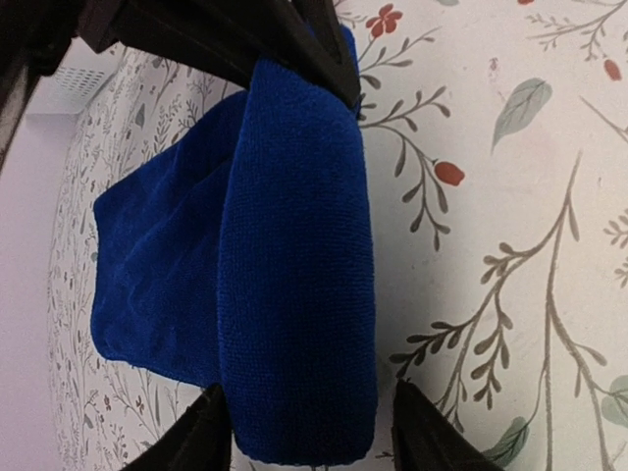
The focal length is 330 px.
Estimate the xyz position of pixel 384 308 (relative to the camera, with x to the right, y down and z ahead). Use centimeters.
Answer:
(2.4, 2.6, 10.8)

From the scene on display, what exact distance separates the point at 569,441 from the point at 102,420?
1.165 ft

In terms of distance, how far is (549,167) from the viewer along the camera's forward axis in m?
0.082

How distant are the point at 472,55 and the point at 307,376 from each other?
4.61 inches

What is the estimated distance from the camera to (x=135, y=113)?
10.93 inches

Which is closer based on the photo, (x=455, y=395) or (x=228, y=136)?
(x=455, y=395)

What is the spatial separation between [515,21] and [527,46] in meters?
0.013

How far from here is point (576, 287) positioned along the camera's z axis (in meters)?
0.073

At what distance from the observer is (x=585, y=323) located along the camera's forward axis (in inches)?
2.72

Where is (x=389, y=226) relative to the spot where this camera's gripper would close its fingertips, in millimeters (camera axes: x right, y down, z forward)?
(26, -53, 18)

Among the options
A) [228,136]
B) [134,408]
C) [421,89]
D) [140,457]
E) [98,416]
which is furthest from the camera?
[98,416]

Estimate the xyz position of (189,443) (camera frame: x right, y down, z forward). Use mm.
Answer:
(-27, 47, 61)

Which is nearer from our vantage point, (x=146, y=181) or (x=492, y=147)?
(x=492, y=147)

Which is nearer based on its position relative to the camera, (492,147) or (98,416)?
(492,147)

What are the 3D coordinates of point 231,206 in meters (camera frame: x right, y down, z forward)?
(-0.022, -0.007, 0.090)

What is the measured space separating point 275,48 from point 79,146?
1.597 feet

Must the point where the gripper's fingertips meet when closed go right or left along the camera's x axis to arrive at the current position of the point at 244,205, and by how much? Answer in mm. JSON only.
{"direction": "left", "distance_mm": 18}

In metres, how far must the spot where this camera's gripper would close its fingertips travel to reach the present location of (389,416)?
0.029

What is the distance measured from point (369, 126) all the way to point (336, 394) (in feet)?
0.309

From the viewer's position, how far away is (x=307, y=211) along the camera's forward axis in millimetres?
83

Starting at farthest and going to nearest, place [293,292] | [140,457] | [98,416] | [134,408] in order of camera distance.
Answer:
[98,416] → [134,408] → [293,292] → [140,457]

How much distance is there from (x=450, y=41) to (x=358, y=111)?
0.046m

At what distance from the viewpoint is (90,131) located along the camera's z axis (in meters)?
0.390

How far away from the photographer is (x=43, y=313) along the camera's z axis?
432 millimetres

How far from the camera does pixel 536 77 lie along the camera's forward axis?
0.085 meters

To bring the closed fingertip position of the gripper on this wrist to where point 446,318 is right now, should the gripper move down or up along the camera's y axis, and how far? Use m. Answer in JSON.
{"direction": "up", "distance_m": 0.025}

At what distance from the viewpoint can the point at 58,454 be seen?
389 mm
